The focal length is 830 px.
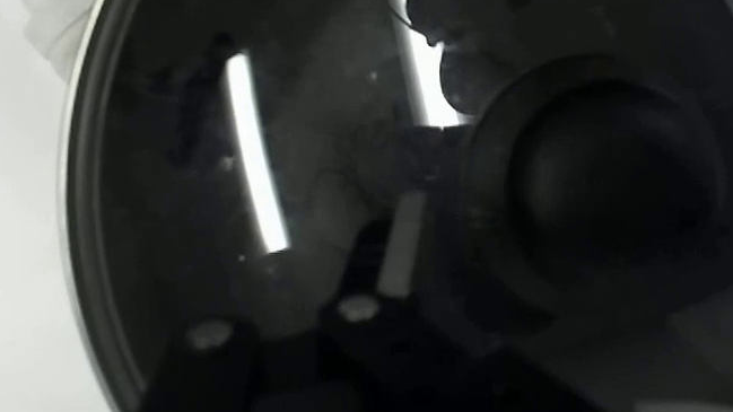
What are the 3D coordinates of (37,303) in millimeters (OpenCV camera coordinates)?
(-117, 34, 329)

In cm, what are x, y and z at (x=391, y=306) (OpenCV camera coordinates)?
(0.4, 1.4, 11.9)

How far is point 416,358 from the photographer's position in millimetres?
107

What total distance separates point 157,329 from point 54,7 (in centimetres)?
13.7

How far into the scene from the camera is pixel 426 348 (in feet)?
0.359

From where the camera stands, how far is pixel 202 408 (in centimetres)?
10.2

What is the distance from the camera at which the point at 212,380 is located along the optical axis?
0.106 metres

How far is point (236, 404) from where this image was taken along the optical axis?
0.334ft

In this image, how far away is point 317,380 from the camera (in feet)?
0.376

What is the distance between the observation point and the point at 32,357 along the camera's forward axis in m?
0.331

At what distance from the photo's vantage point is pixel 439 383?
97 mm

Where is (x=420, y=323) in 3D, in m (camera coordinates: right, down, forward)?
(0.008, 0.016, 0.115)

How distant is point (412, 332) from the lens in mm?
113

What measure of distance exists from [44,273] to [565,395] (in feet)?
0.897
